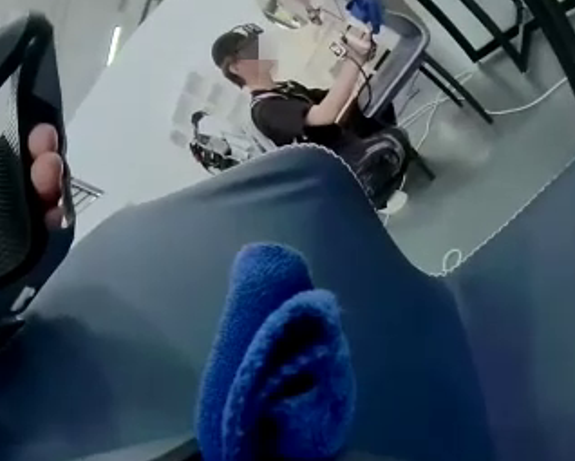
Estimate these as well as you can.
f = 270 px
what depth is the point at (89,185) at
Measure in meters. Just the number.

4.06

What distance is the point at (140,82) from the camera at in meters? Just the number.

3.17

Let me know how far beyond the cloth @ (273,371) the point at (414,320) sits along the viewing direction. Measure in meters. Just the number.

0.18

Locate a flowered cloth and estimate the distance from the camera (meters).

not in this picture

